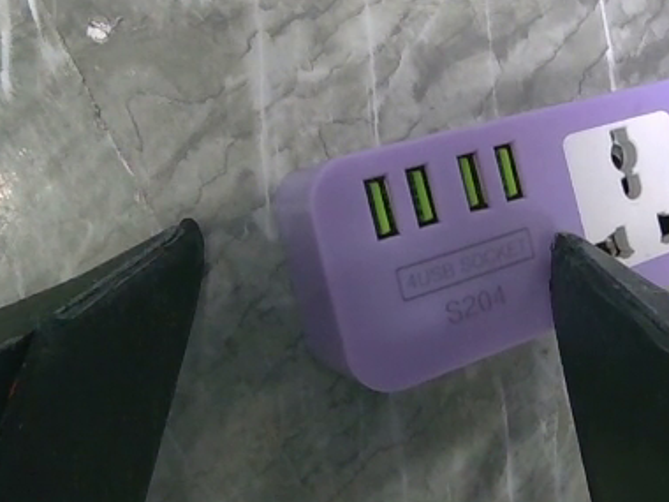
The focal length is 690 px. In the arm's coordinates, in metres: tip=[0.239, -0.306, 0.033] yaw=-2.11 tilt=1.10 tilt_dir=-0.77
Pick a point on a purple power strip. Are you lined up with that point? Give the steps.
Purple power strip: pixel (409, 307)
Spot straight below the gripper: (373, 245)
Error right in the image: about 0.004 m
Error up in the image: about -0.013 m
Image right, in the arm's axes = (cos(yaw), sin(yaw)) = (cos(-2.11), sin(-2.11)) = (-0.513, -0.858)
Image up, in the arm's axes = (-sin(yaw), cos(yaw)) = (0.858, -0.513)
Move = error right * image right + error up * image up = 0.004 * (-0.513, -0.858) + (-0.013) * (0.858, -0.513) = (-0.013, 0.003) m
New position = tip + move = (0.239, -0.306) + (-0.013, 0.003) = (0.226, -0.303) m
Distance to move = sqrt((-0.013)^2 + 0.003^2) = 0.013 m
Lined up (within 0.02 m)? 0.013 < 0.02, so yes
